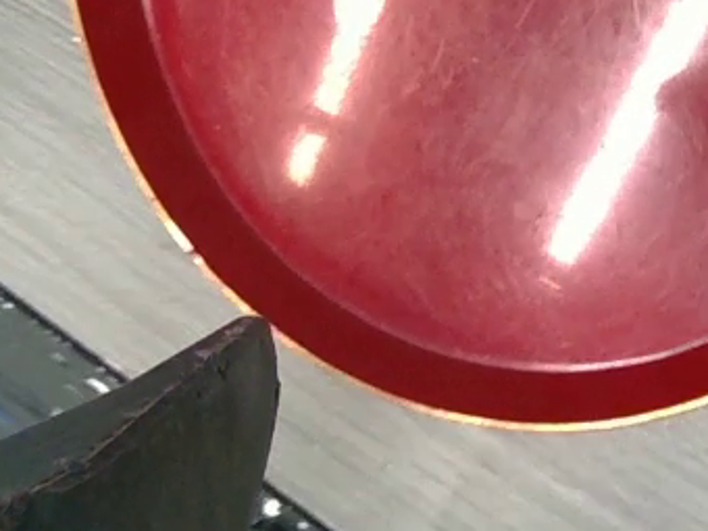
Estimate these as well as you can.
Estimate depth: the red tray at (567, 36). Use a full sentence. From where the picture was taken, the red tray at (567, 36) is about 10.6 inches away.
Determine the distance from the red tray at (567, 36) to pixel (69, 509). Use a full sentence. The estimated distance from pixel (69, 509) to the red tray at (567, 36) is 8.8 inches.
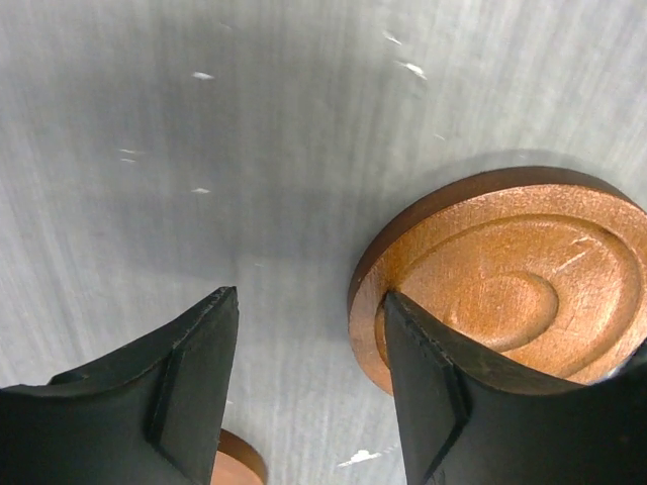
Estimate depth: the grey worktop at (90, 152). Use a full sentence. From where the picture was taken, the grey worktop at (90, 152) is about 4.9 inches away.
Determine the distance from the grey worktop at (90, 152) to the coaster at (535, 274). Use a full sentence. The estimated distance from the coaster at (535, 274) to the grey worktop at (90, 152) is 5.6 inches.
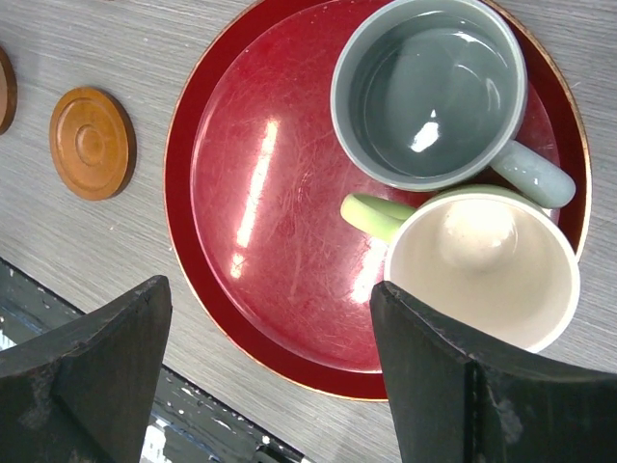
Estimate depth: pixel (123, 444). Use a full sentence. From where the picture was taken, pixel (123, 444) is about 3.9 inches away.
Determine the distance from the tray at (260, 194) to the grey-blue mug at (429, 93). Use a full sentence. The estimated distance from the grey-blue mug at (429, 93) to the tray at (260, 194) is 5.8 inches.
